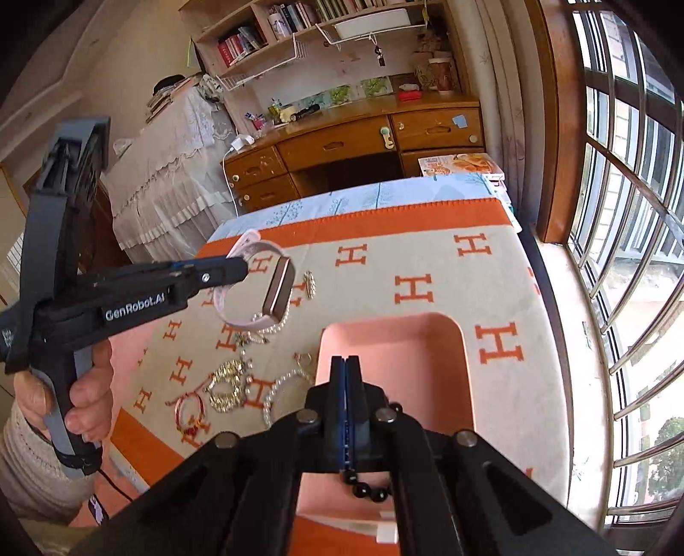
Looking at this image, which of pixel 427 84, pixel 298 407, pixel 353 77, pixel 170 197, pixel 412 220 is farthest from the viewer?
pixel 170 197

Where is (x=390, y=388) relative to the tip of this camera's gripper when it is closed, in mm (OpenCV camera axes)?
(44, 53, 106)

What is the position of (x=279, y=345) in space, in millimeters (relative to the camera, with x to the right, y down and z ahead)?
(-80, 64, 317)

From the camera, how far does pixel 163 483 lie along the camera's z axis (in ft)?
0.14

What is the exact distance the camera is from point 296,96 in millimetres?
1189

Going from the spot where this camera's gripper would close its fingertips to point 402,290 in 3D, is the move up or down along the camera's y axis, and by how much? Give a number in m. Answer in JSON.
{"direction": "up", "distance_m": 0.042}

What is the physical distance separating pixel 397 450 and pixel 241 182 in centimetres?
134.5

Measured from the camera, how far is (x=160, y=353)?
39.1 centimetres

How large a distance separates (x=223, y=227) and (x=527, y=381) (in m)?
0.72

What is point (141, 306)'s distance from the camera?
3.66 inches

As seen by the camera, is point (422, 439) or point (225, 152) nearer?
point (422, 439)

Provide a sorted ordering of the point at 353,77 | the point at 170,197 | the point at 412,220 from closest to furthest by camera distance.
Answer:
1. the point at 412,220
2. the point at 353,77
3. the point at 170,197

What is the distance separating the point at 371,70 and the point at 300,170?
721mm

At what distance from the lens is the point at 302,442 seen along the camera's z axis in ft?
0.24

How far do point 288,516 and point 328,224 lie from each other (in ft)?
1.49

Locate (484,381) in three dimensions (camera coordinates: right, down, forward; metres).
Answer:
(0.133, 0.081, 0.209)

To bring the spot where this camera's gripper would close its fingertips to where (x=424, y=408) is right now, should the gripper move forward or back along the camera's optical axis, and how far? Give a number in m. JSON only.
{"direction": "forward", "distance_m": 0.082}

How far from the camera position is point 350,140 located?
89.2 cm

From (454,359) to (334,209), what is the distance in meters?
0.37

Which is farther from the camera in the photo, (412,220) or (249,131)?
(249,131)

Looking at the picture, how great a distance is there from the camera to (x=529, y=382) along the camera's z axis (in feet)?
0.62

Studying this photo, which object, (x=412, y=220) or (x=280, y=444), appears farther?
(x=412, y=220)

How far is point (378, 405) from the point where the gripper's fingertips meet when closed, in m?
0.05

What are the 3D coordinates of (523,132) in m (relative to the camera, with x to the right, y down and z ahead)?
(0.619, -0.553, 0.604)

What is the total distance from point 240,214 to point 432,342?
1.39m

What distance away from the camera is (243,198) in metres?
1.23

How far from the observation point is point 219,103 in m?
1.03
